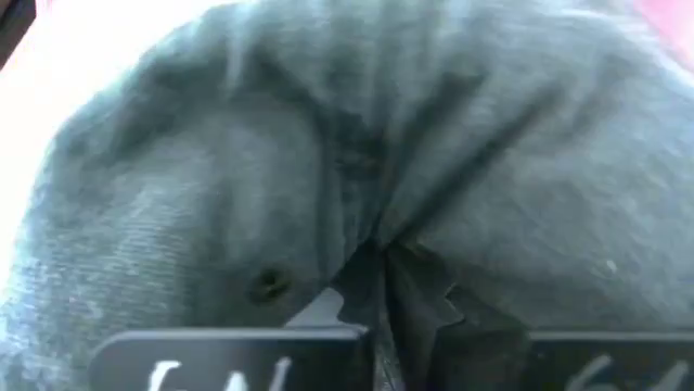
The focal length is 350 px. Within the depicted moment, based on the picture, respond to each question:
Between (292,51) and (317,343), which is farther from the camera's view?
(292,51)

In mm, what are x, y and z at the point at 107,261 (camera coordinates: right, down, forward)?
(-64, 16, 92)

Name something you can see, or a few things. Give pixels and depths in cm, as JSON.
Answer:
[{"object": "dark grey hat", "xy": [358, 163], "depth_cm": 10.7}]

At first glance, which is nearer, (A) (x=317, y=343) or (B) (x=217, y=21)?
(A) (x=317, y=343)

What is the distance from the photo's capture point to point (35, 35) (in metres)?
0.18

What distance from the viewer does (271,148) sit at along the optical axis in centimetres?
10.3

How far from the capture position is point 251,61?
0.338 ft

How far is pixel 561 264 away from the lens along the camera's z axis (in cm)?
9.5

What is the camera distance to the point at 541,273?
0.10 m

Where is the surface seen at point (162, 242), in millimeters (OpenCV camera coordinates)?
(-50, 11, 93)

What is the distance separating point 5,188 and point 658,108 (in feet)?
0.89

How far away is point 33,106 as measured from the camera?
176mm

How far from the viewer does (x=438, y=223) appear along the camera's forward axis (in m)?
0.10

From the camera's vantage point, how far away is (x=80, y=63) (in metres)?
0.17

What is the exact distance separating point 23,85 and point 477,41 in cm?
21.7

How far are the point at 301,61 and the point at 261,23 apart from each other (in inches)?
0.63

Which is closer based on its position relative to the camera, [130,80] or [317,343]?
[317,343]
